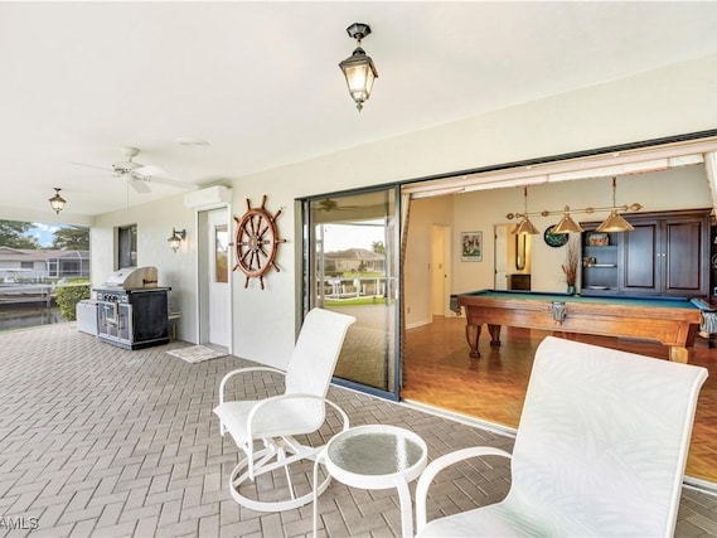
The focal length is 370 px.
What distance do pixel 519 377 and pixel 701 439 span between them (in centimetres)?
171

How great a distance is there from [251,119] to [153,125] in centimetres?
93

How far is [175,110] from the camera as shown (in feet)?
10.0

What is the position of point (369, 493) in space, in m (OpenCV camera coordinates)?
(0.07, 1.38, 2.28)

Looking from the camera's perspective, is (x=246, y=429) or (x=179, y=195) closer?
(x=246, y=429)

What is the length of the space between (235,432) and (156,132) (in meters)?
2.93

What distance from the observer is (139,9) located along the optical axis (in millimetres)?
1828

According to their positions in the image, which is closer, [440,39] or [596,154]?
[440,39]

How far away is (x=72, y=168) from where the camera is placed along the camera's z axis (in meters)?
4.86

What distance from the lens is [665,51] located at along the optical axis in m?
2.22

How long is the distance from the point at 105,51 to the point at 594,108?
318cm

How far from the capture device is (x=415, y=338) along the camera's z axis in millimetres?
6689

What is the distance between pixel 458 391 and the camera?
3962mm

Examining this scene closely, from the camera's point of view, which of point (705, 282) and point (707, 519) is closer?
point (707, 519)

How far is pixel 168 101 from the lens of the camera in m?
2.87

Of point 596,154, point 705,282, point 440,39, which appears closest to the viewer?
point 440,39

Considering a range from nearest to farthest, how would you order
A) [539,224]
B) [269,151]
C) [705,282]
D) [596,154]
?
1. [596,154]
2. [269,151]
3. [705,282]
4. [539,224]

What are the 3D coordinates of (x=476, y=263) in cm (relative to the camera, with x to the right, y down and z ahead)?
(269, -11, 850)

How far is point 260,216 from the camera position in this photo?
4.98 metres

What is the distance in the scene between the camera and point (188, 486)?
2322mm

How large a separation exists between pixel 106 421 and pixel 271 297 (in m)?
2.21

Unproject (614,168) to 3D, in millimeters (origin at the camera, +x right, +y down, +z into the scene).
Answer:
(1840, -725, 2698)

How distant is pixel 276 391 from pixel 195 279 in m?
3.23
